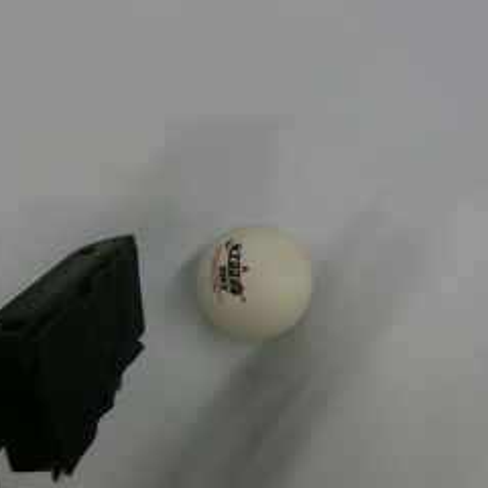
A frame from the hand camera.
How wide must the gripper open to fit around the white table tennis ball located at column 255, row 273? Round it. Approximately 4 cm
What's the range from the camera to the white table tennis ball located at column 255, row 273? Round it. Approximately 14 cm
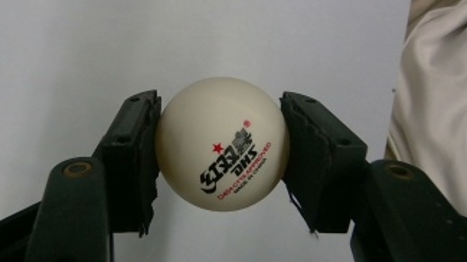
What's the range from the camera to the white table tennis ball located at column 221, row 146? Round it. Approximately 7 cm
